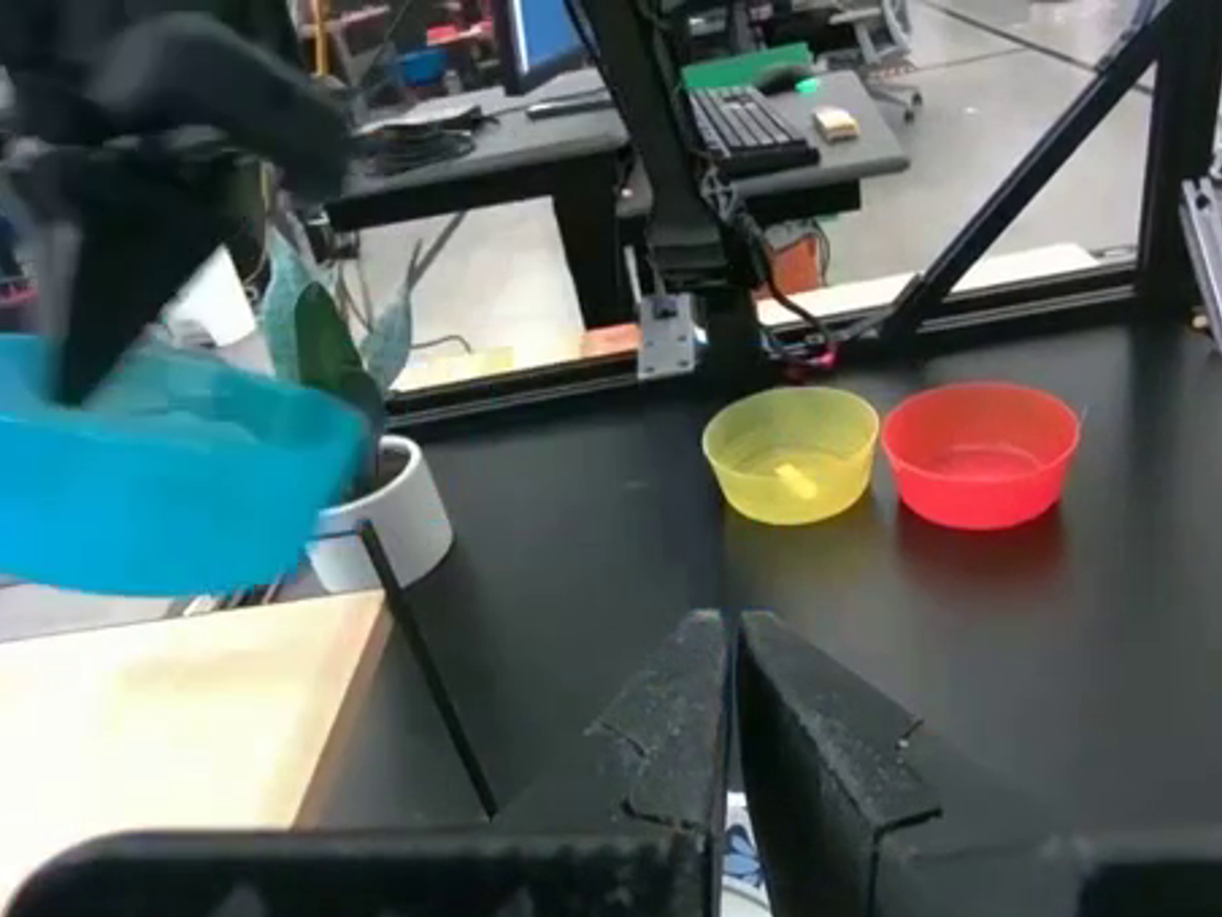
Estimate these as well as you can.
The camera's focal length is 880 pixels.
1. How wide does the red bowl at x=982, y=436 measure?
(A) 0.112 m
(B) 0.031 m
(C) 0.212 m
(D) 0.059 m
A
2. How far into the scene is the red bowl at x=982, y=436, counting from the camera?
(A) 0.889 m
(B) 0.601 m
B
